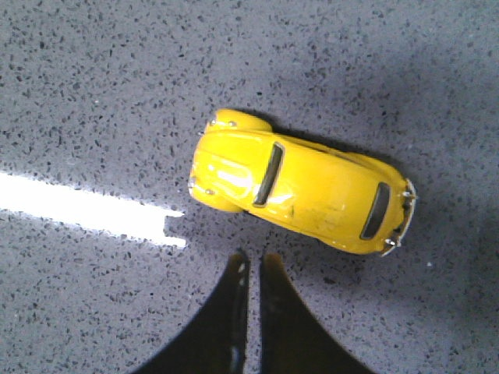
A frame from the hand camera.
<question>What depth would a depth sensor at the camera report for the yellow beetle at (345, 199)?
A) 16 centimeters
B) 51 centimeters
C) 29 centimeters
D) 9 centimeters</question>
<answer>A</answer>
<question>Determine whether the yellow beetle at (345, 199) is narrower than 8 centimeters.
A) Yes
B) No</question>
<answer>A</answer>
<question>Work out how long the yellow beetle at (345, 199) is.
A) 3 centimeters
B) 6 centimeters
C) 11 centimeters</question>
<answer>C</answer>
